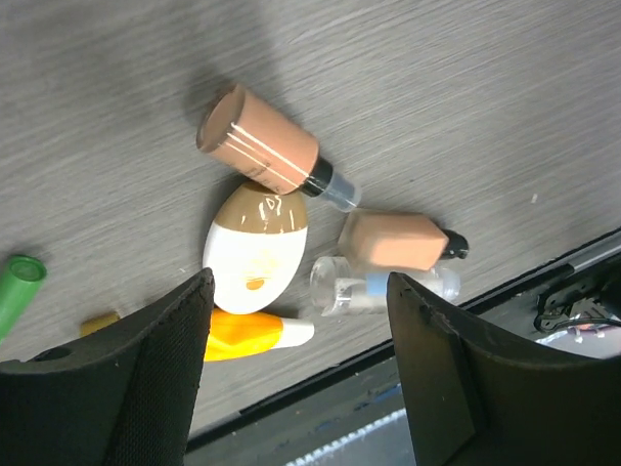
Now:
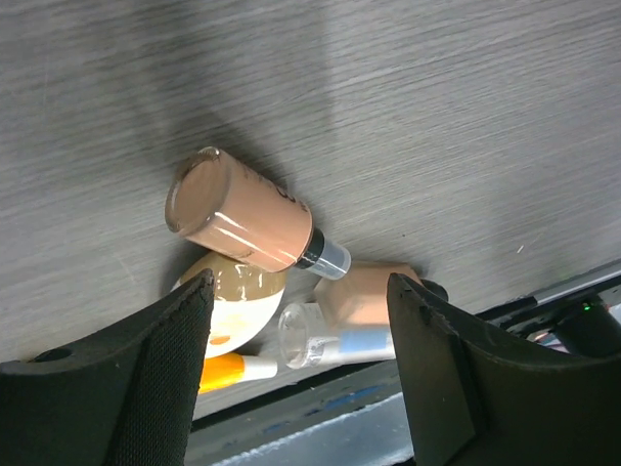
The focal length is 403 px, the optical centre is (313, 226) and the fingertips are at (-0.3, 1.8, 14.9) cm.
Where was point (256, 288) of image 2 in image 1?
[276, 218]
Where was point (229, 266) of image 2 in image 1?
[254, 199]
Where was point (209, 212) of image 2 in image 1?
[227, 125]
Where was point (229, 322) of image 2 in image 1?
[261, 259]
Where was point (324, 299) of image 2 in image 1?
[348, 248]
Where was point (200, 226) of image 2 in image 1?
[221, 138]
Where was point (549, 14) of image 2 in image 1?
out of view
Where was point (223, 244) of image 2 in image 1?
[240, 158]
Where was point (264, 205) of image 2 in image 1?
[272, 121]
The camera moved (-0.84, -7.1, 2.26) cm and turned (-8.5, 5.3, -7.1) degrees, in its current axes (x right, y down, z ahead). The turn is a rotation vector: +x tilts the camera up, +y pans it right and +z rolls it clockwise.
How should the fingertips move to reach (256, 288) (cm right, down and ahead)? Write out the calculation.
Same point in image 1: (276, 218)
Lens distortion: small
Without the rotation = (276, 218) rotated by (8.5, -5.3, 7.1) degrees = (242, 150)
Disparity in y = 150 - 288 = -138 px
Pixels from centre = 150 - 226 = -76 px
Depth = (focal length * move down - pixels from centre * move ahead) / disparity = (403 * (-7.1) - (-76) * 2.26) / (-138) = (-2861.3 - (-171.76)) / (-138) = -2689.54 / (-138) = 19.5 cm
Right of the camera = (x - centre x) * depth / focal length = (256 - 313) * 19.5 / 403 = -2.8 cm
Down from the camera = (y - centre y) * depth / focal length = (288 - 226) * 19.5 / 403 = 3.0 cm
From the fingertips = (right, down, depth) - fingertips = (-2.8, 3.0, 19.5) - (-0.3, 1.8, 14.9) = (-2.5, 1.2, 4.6) cm
Between the fingers? no
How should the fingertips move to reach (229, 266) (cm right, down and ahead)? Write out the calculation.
Same point in image 1: (254, 199)
Lens distortion: small
Without the rotation = (254, 199) rotated by (8.5, -5.3, 7.1) degrees = (221, 127)
Disparity in y = 127 - 266 = -139 px
Pixels from centre = 127 - 226 = -99 px
Depth = (focal length * move down - pixels from centre * move ahead) / disparity = (403 * (-7.1) - (-99) * 2.26) / (-139) = (-2861.3 - (-223.74)) / (-139) = -2637.56 / (-139) = 19.0 cm
Right of the camera = (x - centre x) * depth / focal length = (229 - 313) * 19.0 / 403 = -4.0 cm
Down from the camera = (y - centre y) * depth / focal length = (266 - 226) * 19.0 / 403 = 1.9 cm
From the fingertips = (right, down, depth) - fingertips = (-4.0, 1.9, 19.0) - (-0.3, 1.8, 14.9) = (-3.7, 0.1, 4.1) cm
Between the fingers? no
